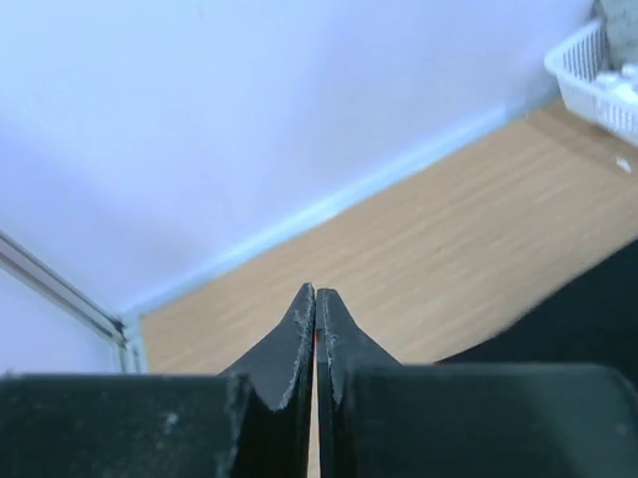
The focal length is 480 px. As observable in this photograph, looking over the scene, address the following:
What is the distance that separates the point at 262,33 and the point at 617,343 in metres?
0.581

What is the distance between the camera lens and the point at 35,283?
2.307ft

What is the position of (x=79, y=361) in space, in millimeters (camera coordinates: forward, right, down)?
(720, -356, 182)

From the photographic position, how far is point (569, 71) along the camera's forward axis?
80.1 cm

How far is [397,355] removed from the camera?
65.2 centimetres

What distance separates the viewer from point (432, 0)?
671 mm

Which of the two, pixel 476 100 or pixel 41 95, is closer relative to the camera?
pixel 41 95

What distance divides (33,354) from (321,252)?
430 mm

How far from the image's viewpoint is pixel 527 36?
0.778 meters

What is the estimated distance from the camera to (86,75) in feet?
1.865

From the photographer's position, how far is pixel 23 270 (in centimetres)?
68.4

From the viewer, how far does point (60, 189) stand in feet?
2.143

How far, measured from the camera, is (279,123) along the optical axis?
2.344ft

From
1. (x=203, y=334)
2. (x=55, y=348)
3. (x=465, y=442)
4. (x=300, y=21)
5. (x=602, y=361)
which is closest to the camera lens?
(x=465, y=442)

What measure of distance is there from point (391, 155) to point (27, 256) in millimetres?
589

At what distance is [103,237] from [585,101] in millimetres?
773

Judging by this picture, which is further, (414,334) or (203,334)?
(203,334)

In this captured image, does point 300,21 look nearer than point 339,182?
Yes

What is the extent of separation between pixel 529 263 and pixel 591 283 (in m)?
0.085

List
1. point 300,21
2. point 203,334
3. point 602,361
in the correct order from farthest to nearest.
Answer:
point 203,334, point 300,21, point 602,361

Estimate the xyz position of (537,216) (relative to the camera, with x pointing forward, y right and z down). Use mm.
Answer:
(718, 330, -33)

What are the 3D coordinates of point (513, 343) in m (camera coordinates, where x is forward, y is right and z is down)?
(0.612, 0.249, 0.134)

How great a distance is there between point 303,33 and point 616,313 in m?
0.535
